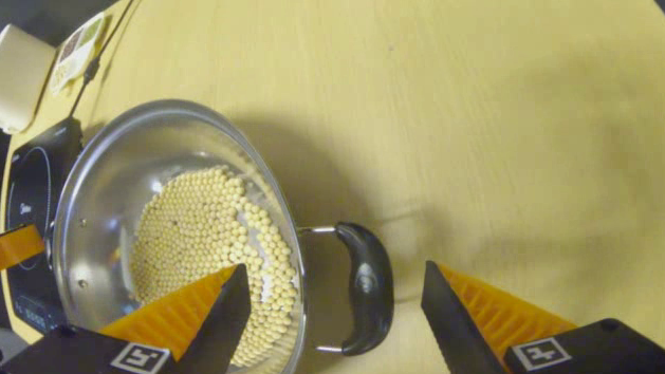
**What is the distance between the camera and the spot at column 272, row 70 (centimetres)? Roughly is fine.**
roughly 29 cm

**Compute the depth of the spot at column 149, row 330 in camera coordinates. Give it in centimetres. Roughly is fine.**
roughly 9 cm

**In this picture, how far from the camera is the spot at column 614, row 141 (centimetres)? Roughly is fine.**
roughly 18 cm

**Quick one: depth of the spot at column 366, row 123 (centimetres)? Roughly is fine.**
roughly 25 cm

**Depth of the spot at column 211, row 201 from the viewer (centimetres)? Roughly is fine.**
roughly 28 cm

**What distance is there between the spot at column 614, row 141 and the spot at column 366, row 123 (centimetres)? Roughly is fine.**
roughly 19 cm

**Please compute the straight-line distance between the spot at column 478, row 205 and the spot at column 407, row 78. Give it in centimetres. Roughly is fine.**
roughly 12 cm

